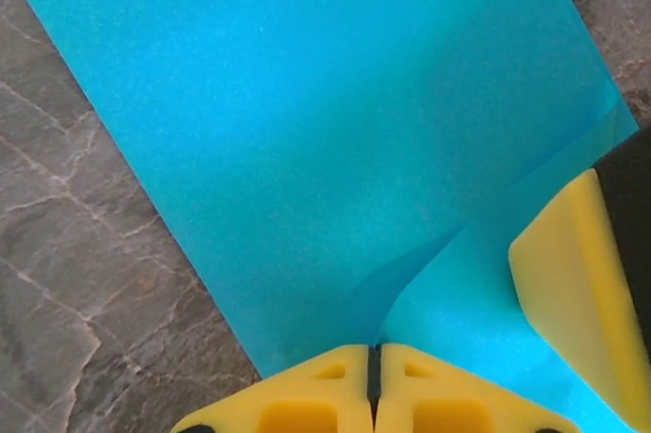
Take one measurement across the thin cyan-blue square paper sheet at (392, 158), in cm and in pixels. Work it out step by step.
True size: about 9.4 cm
Edge pixels: (201, 277), (589, 36)
Size in pixels = sqrt((589 - 201)^2 + (277 - 36)^2) = 457 px
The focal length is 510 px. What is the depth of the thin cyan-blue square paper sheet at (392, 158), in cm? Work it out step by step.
Distance = focal length * true size / size in pixels = 510 * 9.4 / 457 = 10.5 cm
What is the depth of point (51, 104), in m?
0.086
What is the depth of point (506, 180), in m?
0.104
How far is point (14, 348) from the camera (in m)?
0.083
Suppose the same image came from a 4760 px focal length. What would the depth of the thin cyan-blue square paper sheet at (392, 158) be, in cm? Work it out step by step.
Distance = focal length * true size / size in pixels = 4760 * 9.4 / 457 = 97.9 cm
